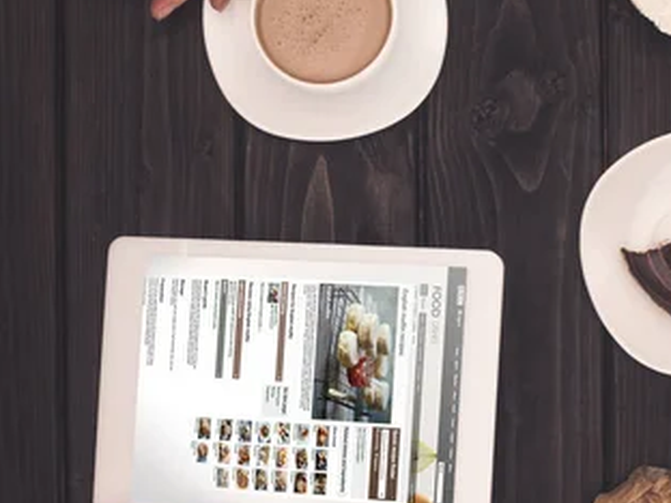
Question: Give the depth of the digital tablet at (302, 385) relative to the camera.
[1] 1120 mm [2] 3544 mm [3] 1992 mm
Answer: 1

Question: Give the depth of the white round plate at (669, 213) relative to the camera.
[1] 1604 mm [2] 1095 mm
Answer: 2

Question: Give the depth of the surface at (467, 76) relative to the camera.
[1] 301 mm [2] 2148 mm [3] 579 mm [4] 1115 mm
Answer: 4

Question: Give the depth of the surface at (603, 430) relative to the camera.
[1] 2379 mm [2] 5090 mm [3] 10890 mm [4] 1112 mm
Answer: 4

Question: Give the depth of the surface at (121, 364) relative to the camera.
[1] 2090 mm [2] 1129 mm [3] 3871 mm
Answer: 2

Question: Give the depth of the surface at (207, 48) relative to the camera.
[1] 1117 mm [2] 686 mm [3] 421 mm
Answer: 1

